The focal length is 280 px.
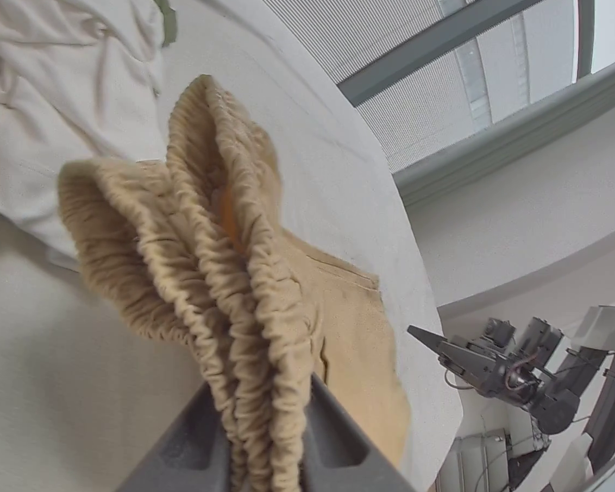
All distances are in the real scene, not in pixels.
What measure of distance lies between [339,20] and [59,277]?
138.6cm

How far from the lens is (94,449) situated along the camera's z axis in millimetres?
95

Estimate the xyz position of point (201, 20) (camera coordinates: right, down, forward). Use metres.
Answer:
(-0.143, -0.328, 0.311)

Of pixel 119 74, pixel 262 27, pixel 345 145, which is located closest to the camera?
pixel 119 74

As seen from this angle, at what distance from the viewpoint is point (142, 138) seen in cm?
14.9

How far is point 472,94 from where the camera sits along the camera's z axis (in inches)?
53.72

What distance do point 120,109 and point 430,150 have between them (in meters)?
1.910

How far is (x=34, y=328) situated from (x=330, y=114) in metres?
0.765

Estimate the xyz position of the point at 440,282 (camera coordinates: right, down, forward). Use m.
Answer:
(0.956, 0.267, 1.964)

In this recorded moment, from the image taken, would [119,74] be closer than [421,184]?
Yes

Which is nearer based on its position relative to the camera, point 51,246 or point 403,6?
point 51,246

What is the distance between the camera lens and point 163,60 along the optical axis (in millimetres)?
222

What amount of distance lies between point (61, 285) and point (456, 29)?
1.616m

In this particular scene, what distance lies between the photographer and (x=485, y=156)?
65.44 inches

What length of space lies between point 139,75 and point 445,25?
152.5cm

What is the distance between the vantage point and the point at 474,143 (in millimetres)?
1568

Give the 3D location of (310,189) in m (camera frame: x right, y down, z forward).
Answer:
(0.005, -0.082, 0.409)

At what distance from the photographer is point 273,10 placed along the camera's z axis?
90.8cm

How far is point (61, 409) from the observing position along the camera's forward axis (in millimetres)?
90

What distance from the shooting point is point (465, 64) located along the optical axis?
1.194 m

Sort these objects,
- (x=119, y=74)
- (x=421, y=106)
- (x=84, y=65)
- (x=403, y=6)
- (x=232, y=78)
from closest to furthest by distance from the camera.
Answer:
(x=84, y=65)
(x=119, y=74)
(x=232, y=78)
(x=403, y=6)
(x=421, y=106)

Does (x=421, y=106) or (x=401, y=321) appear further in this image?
(x=421, y=106)

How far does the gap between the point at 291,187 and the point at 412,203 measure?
6.023 ft
